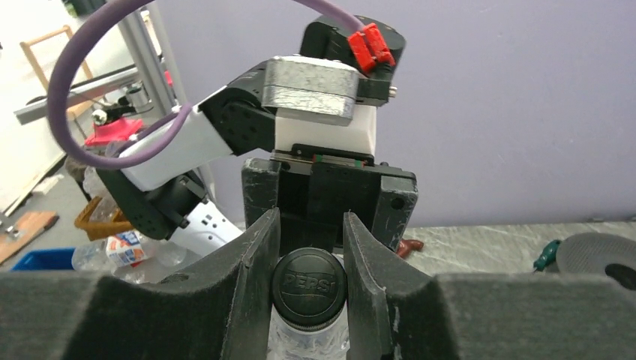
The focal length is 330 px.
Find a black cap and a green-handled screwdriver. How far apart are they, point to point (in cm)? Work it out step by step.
Black cap: pixel (310, 277), depth ≈ 11.7 cm
Green-handled screwdriver: pixel (546, 259), depth ≈ 64.2 cm
Difference in the image plane ≈ 46.5 cm
Depth difference = 64.2 - 11.7 = 52.5 cm
Distance = √(difference in the image plane² + depth difference²) = √(46.5² + 52.5²) = 70.1 cm
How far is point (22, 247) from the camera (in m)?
1.956
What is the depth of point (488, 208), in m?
0.751
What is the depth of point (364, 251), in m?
0.095
